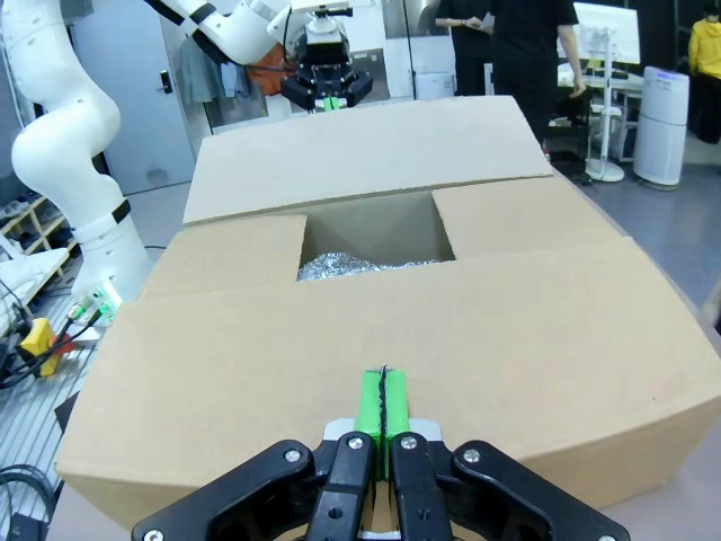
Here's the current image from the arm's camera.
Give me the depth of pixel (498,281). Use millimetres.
211 mm.

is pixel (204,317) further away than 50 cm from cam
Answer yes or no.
No.

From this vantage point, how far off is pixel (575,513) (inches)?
2.8 in.

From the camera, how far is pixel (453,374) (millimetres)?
163 mm.

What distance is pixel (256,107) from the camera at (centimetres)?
382.1 cm.

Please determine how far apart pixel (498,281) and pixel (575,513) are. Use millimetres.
152 mm.

